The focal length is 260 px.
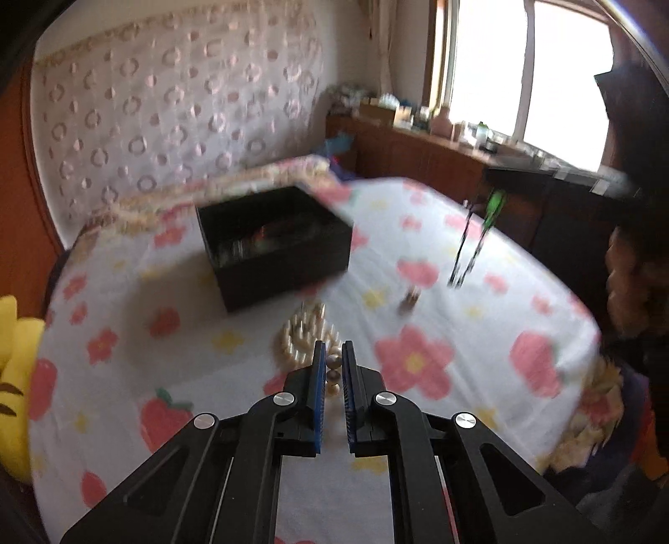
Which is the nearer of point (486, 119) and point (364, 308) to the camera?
point (364, 308)

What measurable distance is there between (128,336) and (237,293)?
122 millimetres

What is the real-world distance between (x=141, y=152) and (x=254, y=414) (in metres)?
2.076

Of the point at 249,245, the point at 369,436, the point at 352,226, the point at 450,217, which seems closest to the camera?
the point at 369,436

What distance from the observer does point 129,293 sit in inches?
8.64

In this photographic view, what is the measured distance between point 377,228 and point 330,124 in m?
2.054

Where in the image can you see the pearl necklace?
(301,339)

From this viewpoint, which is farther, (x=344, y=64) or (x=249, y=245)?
(x=344, y=64)

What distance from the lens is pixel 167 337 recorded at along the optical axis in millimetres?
187

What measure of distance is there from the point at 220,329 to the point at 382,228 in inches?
9.42

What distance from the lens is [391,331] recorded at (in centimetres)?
21.1

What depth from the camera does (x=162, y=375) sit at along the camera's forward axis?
160 mm

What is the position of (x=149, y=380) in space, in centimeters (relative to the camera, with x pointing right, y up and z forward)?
(-14.6, -7.6, 15.5)

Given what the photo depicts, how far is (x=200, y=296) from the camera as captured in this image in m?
0.226

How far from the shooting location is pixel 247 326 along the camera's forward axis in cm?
20.5

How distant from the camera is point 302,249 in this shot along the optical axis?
0.212 m

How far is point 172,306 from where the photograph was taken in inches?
8.38

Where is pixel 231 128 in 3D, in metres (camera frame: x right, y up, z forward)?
(-0.785, 1.194, 1.590)

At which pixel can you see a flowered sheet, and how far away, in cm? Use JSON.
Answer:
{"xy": [460, 301], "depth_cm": 24.1}
